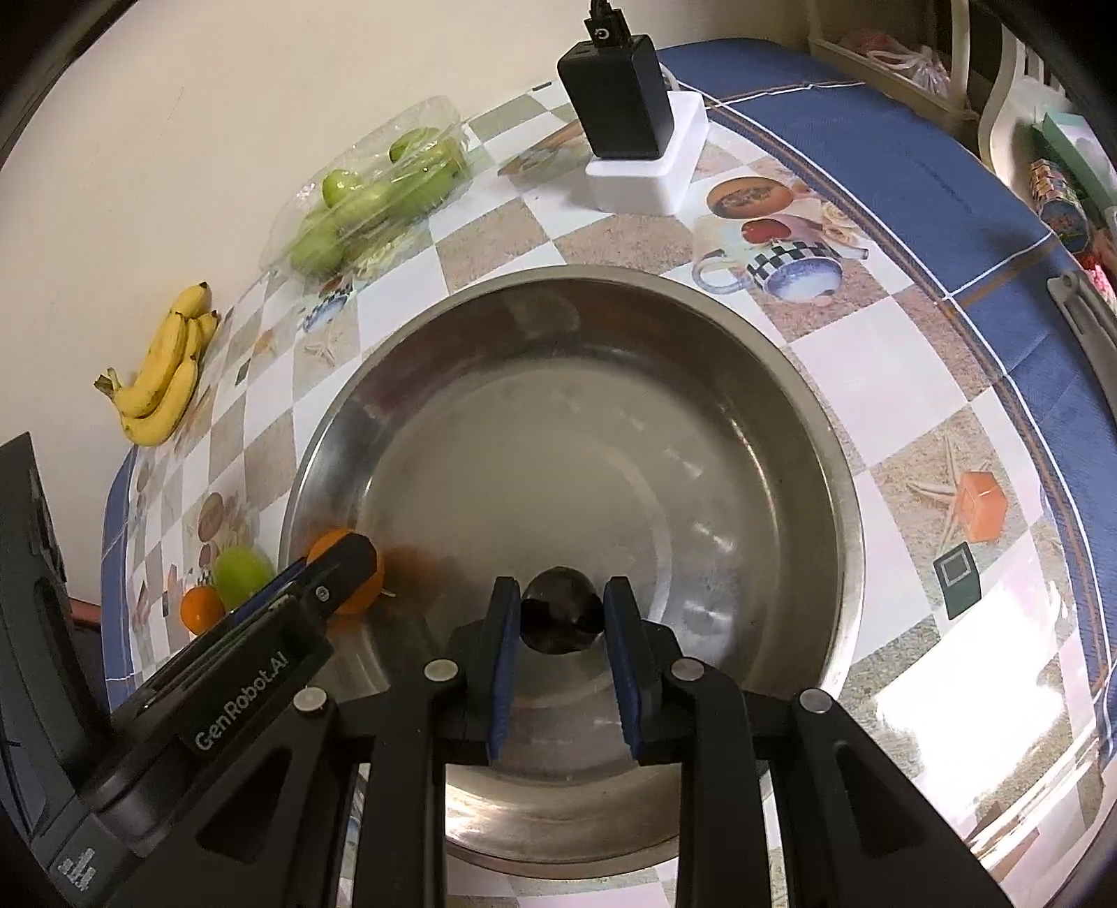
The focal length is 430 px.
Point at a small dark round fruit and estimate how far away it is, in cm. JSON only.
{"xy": [563, 605], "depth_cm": 12.2}
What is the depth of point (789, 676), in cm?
10.8
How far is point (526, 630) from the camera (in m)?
0.13
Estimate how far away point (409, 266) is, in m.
0.25
